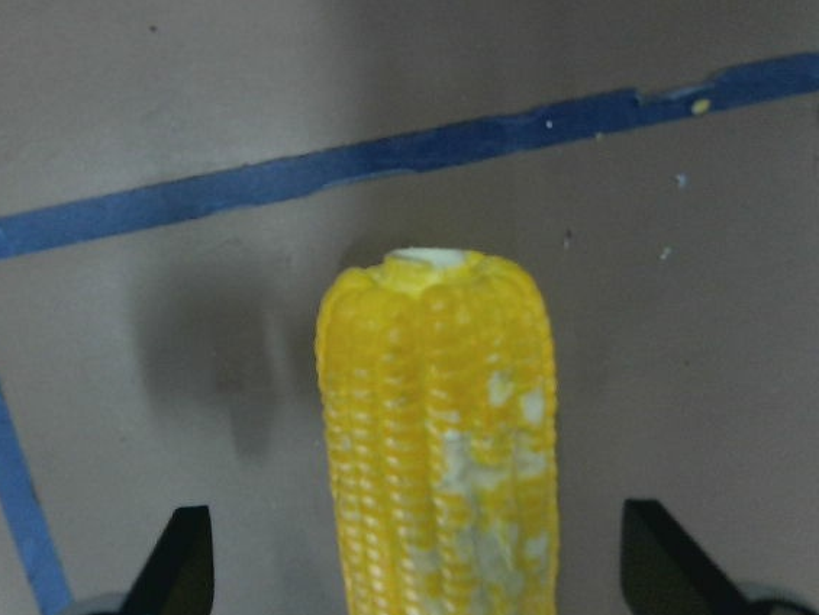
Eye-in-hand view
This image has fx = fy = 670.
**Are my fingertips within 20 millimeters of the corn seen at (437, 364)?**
No

